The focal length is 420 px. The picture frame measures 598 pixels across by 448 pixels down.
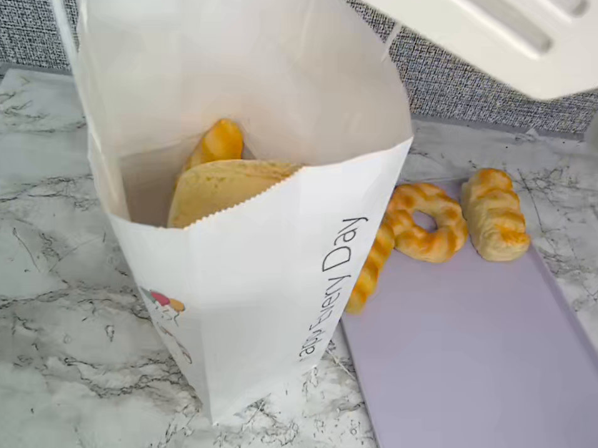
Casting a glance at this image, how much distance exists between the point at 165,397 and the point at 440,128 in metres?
0.513

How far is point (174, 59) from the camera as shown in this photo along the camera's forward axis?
1.060ft

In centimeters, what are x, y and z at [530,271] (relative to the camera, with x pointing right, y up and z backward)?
(28.0, -5.5, -50.3)

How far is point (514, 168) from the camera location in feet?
2.009

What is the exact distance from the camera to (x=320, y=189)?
187 millimetres

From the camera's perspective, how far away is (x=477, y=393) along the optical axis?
40.8 cm

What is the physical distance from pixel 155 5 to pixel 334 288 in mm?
211

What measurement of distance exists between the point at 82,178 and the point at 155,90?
0.703 ft

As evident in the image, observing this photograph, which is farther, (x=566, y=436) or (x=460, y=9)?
(x=566, y=436)

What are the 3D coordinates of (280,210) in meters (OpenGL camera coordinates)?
(-0.008, 0.005, -0.181)

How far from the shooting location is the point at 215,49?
1.100ft

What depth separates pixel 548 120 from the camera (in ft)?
2.256

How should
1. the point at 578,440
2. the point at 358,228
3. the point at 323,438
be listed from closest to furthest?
the point at 358,228 → the point at 323,438 → the point at 578,440

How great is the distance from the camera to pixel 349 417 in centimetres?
38.1

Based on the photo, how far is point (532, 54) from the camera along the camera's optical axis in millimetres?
119

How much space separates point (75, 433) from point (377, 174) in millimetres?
326

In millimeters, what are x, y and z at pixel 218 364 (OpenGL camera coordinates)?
(-51, -85, -262)

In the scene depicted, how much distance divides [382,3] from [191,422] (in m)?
0.346

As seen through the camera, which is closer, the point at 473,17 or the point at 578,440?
the point at 473,17

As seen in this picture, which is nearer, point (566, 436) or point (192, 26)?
point (192, 26)

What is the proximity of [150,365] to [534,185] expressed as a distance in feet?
1.791

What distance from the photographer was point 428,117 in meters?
0.650

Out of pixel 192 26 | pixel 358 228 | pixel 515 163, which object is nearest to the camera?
pixel 358 228
